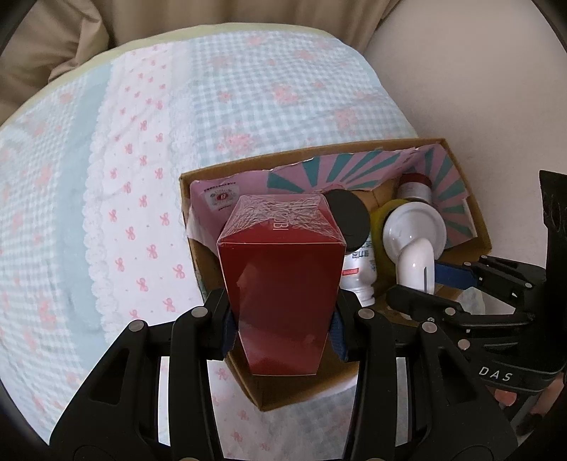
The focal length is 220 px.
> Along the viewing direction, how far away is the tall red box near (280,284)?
about 0.080 metres
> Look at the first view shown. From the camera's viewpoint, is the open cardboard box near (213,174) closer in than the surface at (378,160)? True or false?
true
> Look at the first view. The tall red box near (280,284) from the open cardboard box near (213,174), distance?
about 0.104 metres
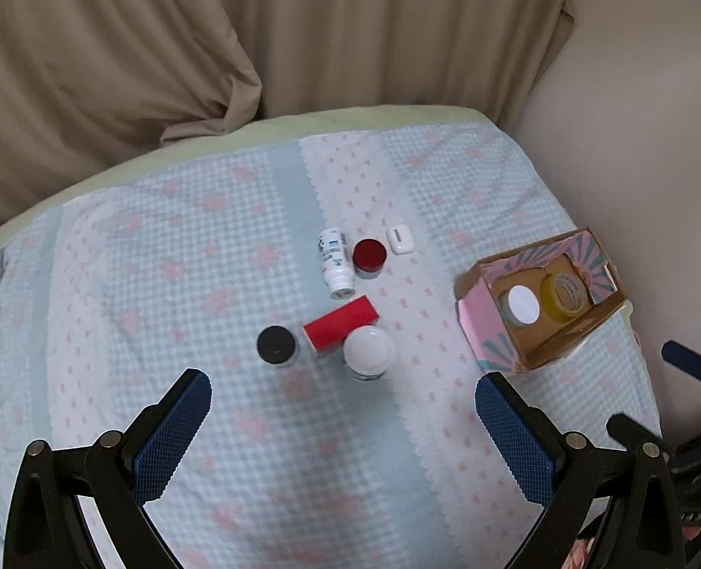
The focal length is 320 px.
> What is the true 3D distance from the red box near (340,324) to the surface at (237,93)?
about 0.579 metres
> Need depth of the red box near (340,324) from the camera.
about 0.446 metres
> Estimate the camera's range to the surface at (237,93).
about 0.601 metres
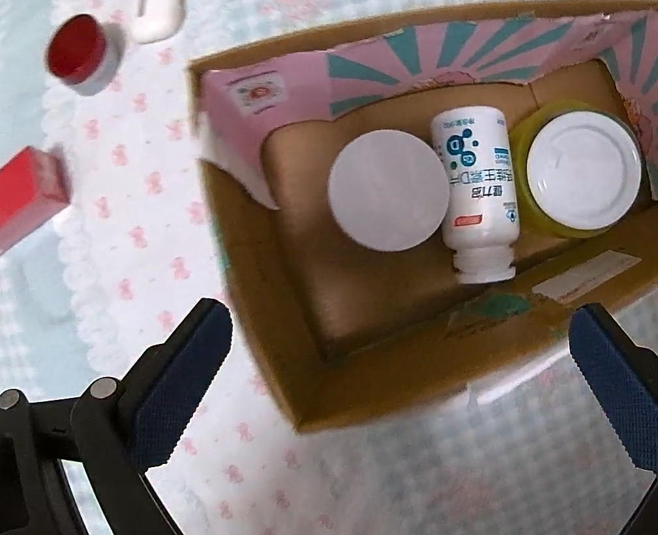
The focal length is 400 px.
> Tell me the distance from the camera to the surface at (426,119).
about 0.248 metres
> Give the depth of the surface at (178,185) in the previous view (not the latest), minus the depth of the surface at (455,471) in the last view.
0.308 metres
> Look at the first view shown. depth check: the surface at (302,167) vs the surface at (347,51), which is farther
the surface at (347,51)
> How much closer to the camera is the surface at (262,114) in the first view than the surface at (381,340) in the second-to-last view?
0.132 metres
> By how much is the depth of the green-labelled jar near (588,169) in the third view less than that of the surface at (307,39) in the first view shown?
0.184 metres
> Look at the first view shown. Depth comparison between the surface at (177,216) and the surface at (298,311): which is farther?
the surface at (177,216)
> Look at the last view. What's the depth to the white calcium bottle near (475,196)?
about 0.213 metres
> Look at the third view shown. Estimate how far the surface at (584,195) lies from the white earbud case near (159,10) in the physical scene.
about 0.320 metres
